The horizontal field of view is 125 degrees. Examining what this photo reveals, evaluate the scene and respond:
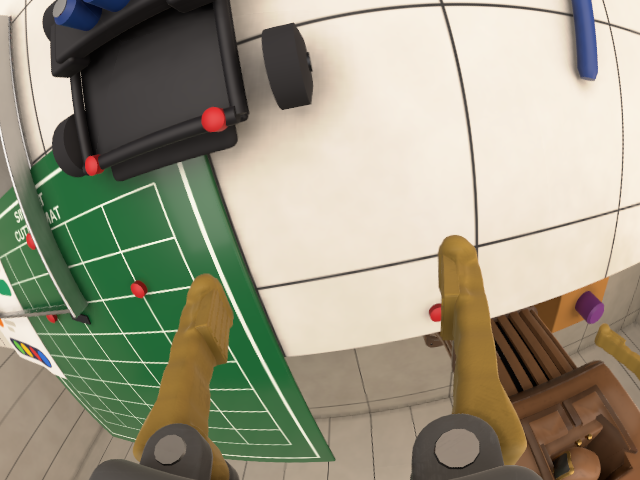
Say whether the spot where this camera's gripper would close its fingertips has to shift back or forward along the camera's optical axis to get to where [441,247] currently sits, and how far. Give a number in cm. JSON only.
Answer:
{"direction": "back", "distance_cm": 1.9}

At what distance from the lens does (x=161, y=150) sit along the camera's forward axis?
220 mm

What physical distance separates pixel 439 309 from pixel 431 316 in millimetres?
13

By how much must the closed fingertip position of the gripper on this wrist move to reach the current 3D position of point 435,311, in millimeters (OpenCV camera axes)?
(129, 63, 179)

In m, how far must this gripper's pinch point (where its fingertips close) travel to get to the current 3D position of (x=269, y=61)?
0.142

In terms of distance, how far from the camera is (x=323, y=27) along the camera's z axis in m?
0.210

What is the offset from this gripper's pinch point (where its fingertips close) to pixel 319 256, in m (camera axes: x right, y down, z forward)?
(-0.004, -0.003, 0.167)

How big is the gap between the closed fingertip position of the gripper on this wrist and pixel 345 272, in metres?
0.176

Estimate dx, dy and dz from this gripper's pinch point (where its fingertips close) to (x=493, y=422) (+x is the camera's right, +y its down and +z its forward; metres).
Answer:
(0.033, 0.020, -0.088)

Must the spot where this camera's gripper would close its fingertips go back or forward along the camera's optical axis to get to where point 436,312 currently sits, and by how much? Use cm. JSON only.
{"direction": "forward", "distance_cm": 17.8}

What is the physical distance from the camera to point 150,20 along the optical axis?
17.3cm

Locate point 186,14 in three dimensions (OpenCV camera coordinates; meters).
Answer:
(-0.110, -0.185, 0.173)

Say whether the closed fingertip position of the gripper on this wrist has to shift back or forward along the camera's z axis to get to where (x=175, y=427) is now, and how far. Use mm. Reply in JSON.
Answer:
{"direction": "back", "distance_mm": 77}

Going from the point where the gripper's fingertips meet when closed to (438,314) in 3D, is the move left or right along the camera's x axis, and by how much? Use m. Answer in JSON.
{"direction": "right", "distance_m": 0.133}

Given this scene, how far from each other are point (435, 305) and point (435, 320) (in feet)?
0.060

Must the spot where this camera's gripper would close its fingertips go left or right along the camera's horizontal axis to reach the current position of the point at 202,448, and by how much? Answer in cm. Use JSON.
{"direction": "left", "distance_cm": 3.1}

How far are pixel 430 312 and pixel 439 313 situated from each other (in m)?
0.011

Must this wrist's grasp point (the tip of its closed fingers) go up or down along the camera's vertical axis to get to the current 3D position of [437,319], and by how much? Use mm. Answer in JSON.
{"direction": "down", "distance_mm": 74}

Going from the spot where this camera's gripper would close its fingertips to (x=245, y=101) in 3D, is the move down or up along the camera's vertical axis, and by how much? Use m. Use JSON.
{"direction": "up", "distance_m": 0.126}

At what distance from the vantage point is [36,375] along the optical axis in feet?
4.008
